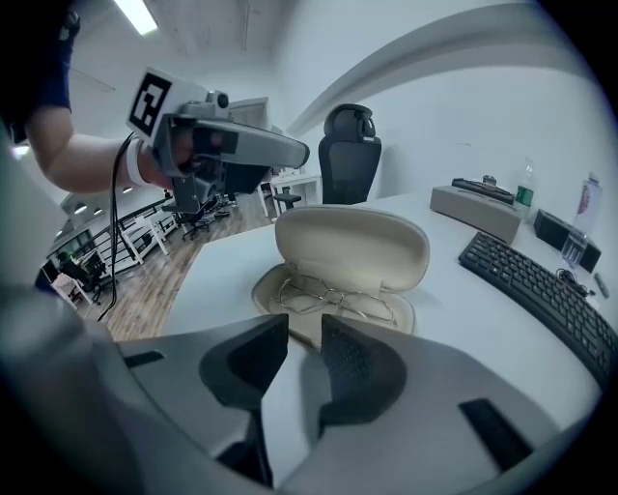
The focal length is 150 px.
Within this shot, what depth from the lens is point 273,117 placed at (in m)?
1.869

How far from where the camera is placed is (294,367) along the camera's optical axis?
0.108 metres

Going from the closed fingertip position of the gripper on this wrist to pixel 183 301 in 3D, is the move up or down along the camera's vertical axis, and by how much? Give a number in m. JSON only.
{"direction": "down", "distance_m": 0.042}

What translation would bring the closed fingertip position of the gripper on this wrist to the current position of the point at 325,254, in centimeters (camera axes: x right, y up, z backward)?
(2.6, 4.2, -4.9)

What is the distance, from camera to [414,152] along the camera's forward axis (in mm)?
607

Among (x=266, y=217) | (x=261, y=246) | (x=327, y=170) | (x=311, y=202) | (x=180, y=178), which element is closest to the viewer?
(x=180, y=178)

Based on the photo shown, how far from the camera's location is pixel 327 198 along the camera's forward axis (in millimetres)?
727

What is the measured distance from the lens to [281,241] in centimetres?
17.7

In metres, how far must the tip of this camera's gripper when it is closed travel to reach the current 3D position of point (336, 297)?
0.064

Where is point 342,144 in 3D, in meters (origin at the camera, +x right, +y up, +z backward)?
(0.153, 0.445, -0.570)

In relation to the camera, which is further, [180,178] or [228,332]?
[180,178]

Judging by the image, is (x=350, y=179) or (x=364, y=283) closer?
(x=364, y=283)

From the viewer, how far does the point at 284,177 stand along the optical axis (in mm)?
2028

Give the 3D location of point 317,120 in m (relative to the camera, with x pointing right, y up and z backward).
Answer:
(0.104, 1.390, -1.350)

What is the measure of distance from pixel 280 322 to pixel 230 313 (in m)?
0.115

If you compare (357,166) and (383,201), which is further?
(357,166)

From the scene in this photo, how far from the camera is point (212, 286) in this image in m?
0.218

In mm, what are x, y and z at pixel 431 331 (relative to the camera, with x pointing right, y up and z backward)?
(123, -87, -108)

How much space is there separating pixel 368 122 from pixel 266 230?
706 millimetres

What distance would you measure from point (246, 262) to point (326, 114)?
162.9 centimetres

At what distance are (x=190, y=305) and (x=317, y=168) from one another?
1.932 metres

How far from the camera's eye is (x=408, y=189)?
2.394 feet

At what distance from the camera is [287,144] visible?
0.331 ft

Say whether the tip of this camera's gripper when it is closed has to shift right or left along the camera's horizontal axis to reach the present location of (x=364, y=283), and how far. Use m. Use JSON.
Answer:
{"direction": "right", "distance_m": 0.067}

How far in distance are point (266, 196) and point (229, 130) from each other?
3800mm

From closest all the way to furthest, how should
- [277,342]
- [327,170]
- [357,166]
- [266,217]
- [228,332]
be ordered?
[228,332] < [277,342] < [327,170] < [357,166] < [266,217]

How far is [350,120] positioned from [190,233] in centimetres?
369.8
